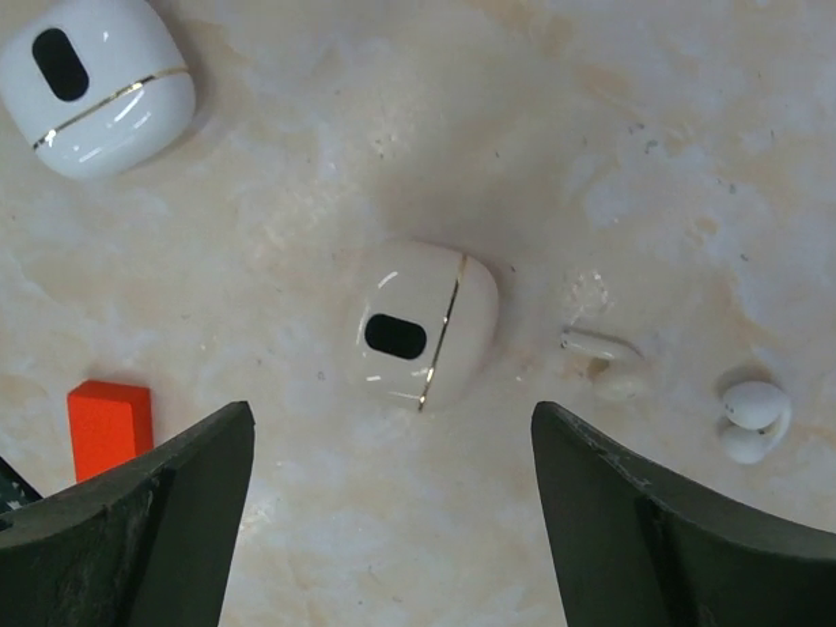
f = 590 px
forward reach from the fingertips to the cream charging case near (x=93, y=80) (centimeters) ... 7
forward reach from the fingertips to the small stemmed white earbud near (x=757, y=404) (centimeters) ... 2
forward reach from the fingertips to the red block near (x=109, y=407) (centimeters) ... 3
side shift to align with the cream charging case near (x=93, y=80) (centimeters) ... 8 left
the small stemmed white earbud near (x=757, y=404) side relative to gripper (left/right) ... right
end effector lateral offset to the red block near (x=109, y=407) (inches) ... 4 left
